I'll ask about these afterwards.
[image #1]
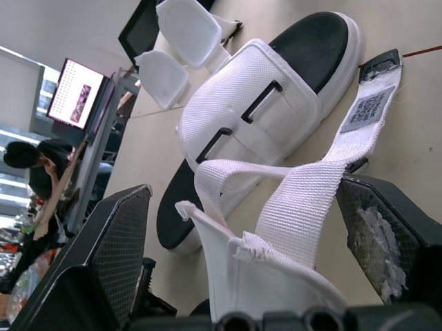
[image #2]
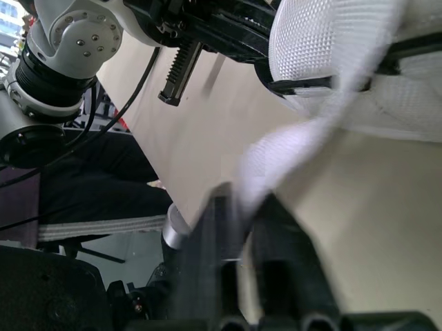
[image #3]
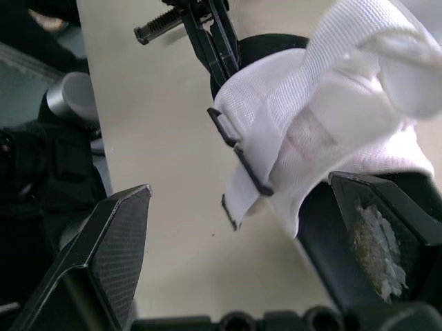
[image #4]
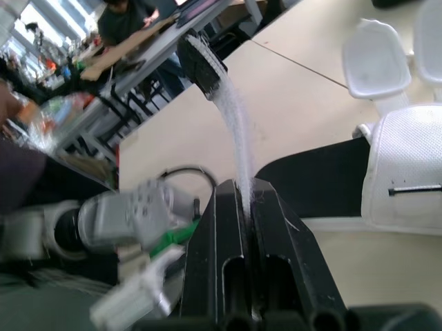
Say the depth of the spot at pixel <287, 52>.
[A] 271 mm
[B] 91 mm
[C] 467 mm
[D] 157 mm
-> C
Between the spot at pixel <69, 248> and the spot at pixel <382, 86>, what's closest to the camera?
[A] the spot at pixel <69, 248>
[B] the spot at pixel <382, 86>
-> B
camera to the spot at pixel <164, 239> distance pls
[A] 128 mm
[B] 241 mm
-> B
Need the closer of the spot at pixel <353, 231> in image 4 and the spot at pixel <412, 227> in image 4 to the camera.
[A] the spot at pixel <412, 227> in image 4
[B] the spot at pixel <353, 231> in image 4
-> A
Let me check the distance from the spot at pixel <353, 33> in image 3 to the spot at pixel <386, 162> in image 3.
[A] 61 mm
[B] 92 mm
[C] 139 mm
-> A
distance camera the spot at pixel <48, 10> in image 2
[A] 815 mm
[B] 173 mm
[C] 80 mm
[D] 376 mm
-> B
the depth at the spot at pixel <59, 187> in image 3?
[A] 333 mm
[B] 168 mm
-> A
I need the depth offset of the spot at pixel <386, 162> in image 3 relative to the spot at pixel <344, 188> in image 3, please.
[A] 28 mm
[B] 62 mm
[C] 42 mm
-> A
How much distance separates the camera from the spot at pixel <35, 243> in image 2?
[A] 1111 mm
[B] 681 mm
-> B
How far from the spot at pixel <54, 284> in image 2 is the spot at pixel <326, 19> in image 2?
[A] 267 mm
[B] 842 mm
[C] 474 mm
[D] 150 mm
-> A
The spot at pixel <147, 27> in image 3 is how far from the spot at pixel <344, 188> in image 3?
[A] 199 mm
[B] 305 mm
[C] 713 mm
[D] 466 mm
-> A
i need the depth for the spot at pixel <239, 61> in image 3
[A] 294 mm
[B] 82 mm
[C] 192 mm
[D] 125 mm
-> C
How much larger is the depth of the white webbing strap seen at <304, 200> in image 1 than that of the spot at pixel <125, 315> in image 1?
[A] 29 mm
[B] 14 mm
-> A
